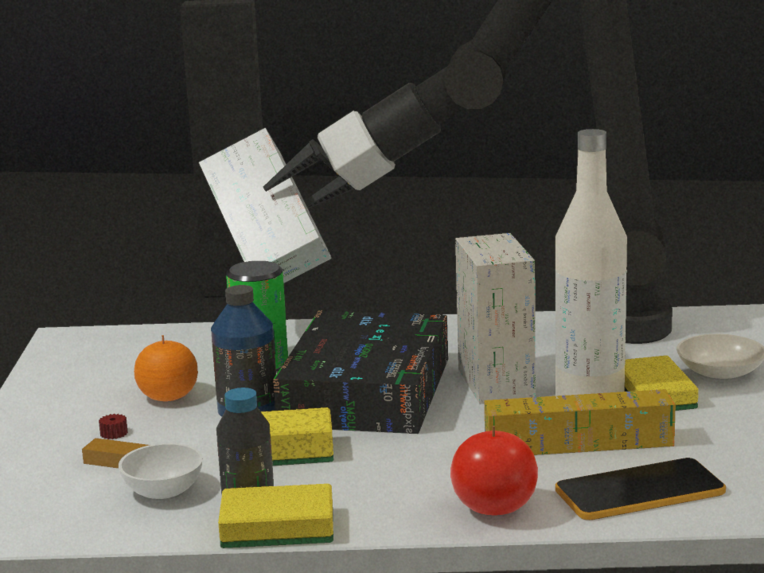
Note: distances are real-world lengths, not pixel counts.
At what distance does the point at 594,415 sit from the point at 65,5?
3.855 meters

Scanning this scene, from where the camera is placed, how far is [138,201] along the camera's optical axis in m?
4.834

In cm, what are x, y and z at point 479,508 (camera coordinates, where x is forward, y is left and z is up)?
(140.3, -9.1, -20.7)

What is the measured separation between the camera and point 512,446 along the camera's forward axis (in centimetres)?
140.1

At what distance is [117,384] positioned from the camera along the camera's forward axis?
175.9 centimetres

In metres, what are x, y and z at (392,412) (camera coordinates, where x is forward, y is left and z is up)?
(1.597, -0.011, -0.134)

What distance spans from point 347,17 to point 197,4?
1214mm

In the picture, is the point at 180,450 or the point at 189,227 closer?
the point at 180,450

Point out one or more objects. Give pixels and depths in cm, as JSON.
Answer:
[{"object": "gear", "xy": [113, 426], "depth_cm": 161.4}, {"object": "bottle", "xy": [243, 442], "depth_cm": 142.6}]

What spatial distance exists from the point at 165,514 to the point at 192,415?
231 mm

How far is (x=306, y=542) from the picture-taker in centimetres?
138.6

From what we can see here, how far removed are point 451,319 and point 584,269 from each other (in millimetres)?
358

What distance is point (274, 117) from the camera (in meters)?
5.009

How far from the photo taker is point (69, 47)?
5.059 meters

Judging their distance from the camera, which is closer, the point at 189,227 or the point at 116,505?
the point at 116,505

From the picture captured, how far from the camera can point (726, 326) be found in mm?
1859

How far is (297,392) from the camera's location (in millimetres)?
1611
